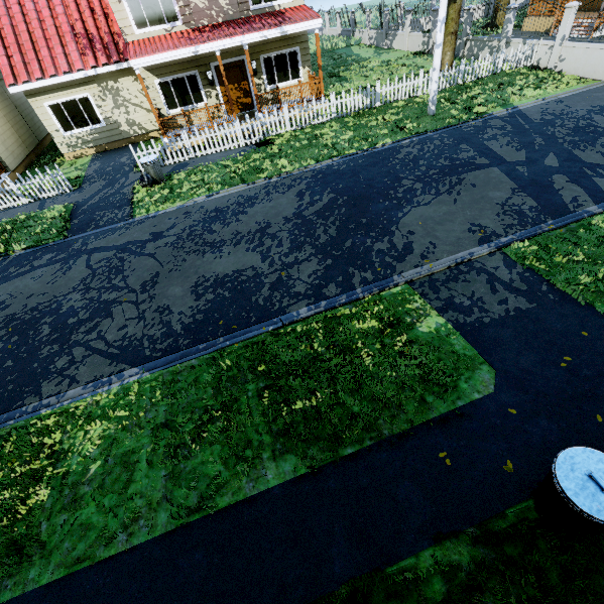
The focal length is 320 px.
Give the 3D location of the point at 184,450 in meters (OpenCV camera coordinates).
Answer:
(-1.76, 2.22, 4.83)

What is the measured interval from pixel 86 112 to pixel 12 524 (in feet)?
57.4

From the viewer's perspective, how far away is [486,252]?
7.03m

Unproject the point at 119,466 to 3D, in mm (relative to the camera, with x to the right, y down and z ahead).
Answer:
(-2661, 2398, 4718)

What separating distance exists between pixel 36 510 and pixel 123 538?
145 centimetres

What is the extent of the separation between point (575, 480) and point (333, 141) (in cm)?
1303

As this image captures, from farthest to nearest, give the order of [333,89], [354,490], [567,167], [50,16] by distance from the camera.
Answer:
[333,89] → [50,16] → [567,167] → [354,490]

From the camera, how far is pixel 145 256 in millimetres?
9123

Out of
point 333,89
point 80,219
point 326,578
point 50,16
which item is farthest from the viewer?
point 333,89

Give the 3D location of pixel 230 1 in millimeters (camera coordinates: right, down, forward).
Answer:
(-3058, -12854, 13942)

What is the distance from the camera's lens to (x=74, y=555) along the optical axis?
13.3 feet

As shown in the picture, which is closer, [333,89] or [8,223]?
[8,223]

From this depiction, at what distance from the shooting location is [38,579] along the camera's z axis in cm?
392

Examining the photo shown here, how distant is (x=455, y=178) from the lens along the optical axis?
31.5 ft

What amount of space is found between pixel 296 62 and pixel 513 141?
36.6ft

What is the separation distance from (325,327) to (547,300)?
13.2ft

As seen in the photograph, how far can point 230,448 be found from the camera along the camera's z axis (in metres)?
4.73

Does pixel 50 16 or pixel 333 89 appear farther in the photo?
pixel 333 89

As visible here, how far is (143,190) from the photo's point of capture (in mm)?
12344

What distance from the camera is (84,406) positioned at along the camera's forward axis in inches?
226

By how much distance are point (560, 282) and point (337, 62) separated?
84.4 feet

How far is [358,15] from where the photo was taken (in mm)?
48026

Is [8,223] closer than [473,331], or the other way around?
[473,331]
